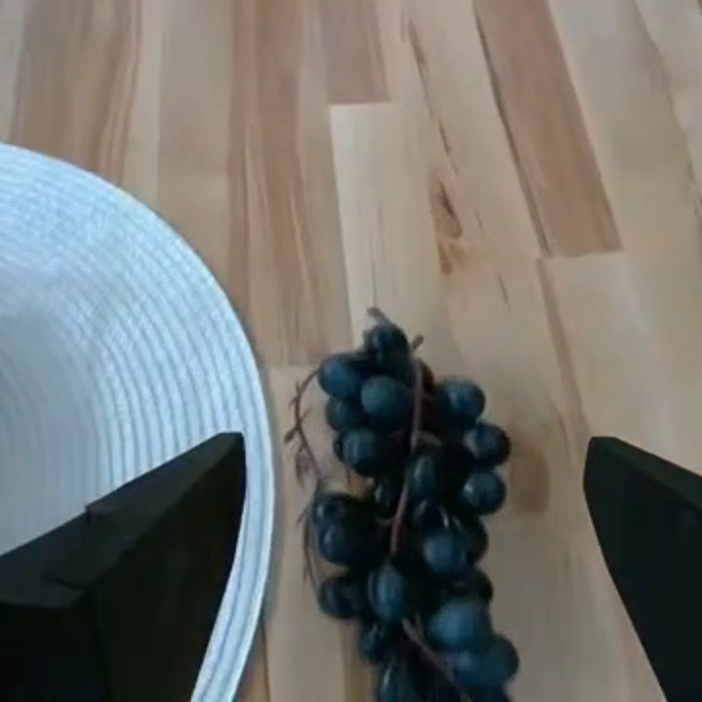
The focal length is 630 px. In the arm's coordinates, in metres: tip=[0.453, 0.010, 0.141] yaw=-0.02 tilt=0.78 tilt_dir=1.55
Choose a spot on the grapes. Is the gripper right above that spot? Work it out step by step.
Grapes: at (406, 517)
Where the gripper would land: (402, 554)
Gap right in the picture ≈ 0.002 m
Gap up in the picture ≈ 0.012 m
Picture right, in the arm's axes = (cos(yaw), sin(yaw)) = (cos(-0.02), sin(-0.02)) = (1.000, -0.020)
Picture up, in the arm's axes = (-sin(yaw), cos(yaw)) = (0.020, 1.000)
Move = gap right × picture right + gap up × picture up = 0.002 × (1.000, -0.020) + 0.012 × (0.020, 1.000) = (0.002, 0.012) m
Goal = tip + move = (0.453, 0.010) + (0.002, 0.012) = (0.455, 0.022) m
Length of the move = √(0.002² + 0.012²) = 0.012 m
Lined up (within 0.02 m)? 0.012 < 0.02, so yes
